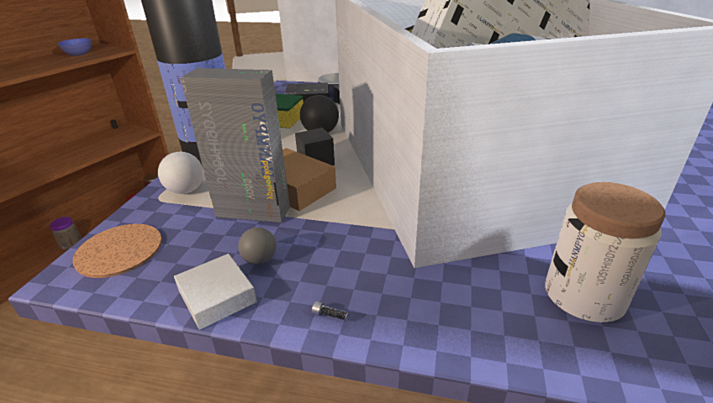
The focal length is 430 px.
Query: How much extra distance from the camera does the box near [215, 290] have compared with the jar near [604, 250]? Roughly is fine. Tell me briefly.
Result: Roughly 6 centimetres farther from the camera.
Query: I want the depth gap: how far behind the bolt near [328, 311] is the ball near [180, 172]? Roughly is fine. Tell me briefly.
Result: Estimated 16 centimetres.
Query: What is the distance between the camera and the spot at [639, 253]? Roughly is fine. Answer in a sentence.
Result: The spot at [639, 253] sits about 33 centimetres away.
Query: Say the depth of the spot at [578, 257]. Roughly is fine. Tell me briefly.
Result: Approximately 36 centimetres.
Query: The spot at [131, 211] closer than the spot at [710, 68]?
Result: no
Query: Identify the one closer to the camera: the spot at [384, 29] or the spot at [218, 187]. Answer in a sentence.
Result: It looks like the spot at [384, 29] is nearer.
